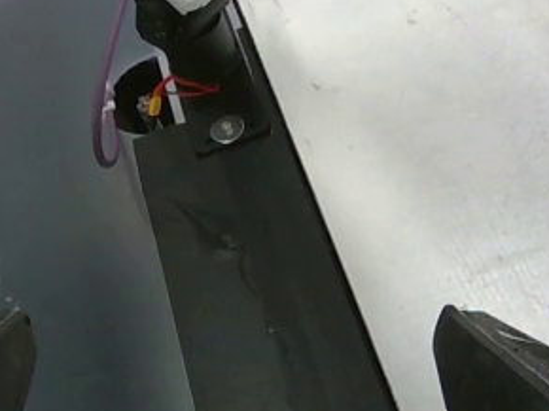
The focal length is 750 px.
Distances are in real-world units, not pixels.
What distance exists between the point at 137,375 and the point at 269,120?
0.245 meters

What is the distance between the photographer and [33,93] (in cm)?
74.5

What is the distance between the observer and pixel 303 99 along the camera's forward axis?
0.661 m

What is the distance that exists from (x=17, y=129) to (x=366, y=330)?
403mm

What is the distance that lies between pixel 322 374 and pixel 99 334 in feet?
0.602

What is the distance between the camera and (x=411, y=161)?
1.981 ft

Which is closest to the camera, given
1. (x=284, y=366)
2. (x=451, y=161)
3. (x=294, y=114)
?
(x=284, y=366)

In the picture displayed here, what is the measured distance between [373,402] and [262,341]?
0.093 m

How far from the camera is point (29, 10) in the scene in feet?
2.676

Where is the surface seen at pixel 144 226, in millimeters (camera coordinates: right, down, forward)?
(-110, 18, 630)

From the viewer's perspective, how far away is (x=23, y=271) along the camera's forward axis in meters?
0.634

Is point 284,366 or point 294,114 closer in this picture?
point 284,366

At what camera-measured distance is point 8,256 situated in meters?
0.646

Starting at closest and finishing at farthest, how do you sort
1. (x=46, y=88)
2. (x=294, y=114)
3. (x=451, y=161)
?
(x=451, y=161) < (x=294, y=114) < (x=46, y=88)

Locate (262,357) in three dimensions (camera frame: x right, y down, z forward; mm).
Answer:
(-9, 111, 545)

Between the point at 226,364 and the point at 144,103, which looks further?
the point at 144,103

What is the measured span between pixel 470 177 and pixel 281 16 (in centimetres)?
25.6

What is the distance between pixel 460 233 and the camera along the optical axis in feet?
1.844

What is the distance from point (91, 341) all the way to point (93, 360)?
16mm

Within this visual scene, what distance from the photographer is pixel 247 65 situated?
0.688 m

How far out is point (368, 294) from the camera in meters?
0.554

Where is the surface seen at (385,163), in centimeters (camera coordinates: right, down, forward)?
(8.9, -3.4, 60.8)

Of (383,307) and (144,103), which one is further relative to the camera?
(144,103)
